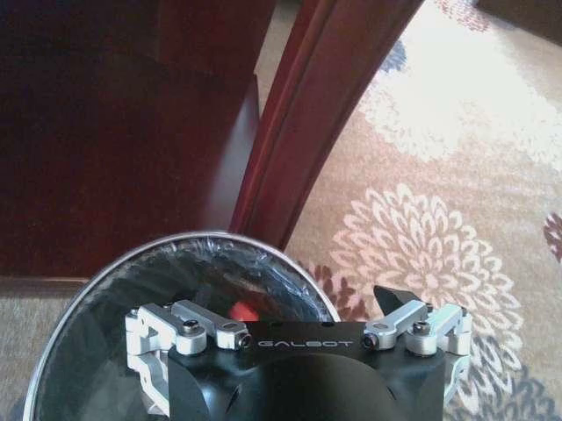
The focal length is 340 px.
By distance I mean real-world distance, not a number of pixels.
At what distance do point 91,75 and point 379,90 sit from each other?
0.730m

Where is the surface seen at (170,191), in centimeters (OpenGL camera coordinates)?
(-16.4, 3.3, -52.7)

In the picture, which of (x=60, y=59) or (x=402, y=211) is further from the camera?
(x=402, y=211)

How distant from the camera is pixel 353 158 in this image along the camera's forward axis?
2.632 ft

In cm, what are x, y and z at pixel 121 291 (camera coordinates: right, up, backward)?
(-13.0, -6.6, -28.5)

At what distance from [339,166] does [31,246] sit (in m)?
0.585

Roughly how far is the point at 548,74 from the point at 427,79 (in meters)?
0.732

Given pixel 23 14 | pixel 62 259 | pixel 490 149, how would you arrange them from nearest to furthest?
pixel 62 259
pixel 23 14
pixel 490 149

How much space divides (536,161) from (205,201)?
1.055 m

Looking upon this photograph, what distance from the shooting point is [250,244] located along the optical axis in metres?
0.309

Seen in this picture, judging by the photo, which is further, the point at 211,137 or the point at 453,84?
the point at 453,84

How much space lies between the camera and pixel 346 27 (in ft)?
0.811

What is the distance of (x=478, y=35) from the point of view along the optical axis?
4.548ft

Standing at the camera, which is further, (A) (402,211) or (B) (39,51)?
(A) (402,211)

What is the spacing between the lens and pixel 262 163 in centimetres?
34.0

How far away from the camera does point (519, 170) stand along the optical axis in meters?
0.997

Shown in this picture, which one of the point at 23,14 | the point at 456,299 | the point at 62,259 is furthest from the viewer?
the point at 456,299

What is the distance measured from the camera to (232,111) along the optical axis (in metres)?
0.649

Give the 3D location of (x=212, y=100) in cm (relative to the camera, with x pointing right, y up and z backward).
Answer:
(-12.2, 21.2, -64.6)

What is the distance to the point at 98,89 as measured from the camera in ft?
1.871

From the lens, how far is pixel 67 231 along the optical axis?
45.0cm

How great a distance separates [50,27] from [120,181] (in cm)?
30.3

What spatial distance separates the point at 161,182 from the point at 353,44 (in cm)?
36.8
